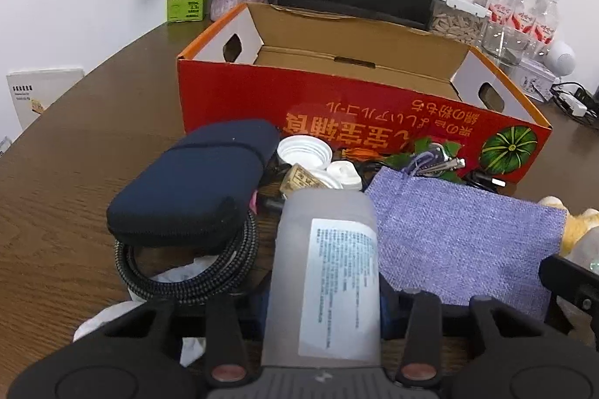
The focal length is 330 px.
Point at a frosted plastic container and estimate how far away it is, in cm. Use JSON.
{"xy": [319, 324], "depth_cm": 10.0}
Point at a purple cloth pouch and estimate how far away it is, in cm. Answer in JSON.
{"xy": [454, 241], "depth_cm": 19.4}
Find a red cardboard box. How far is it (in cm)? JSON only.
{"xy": [379, 86], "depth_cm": 22.3}
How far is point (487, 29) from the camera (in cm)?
48.1
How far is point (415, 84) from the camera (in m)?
0.418
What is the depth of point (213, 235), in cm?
13.2
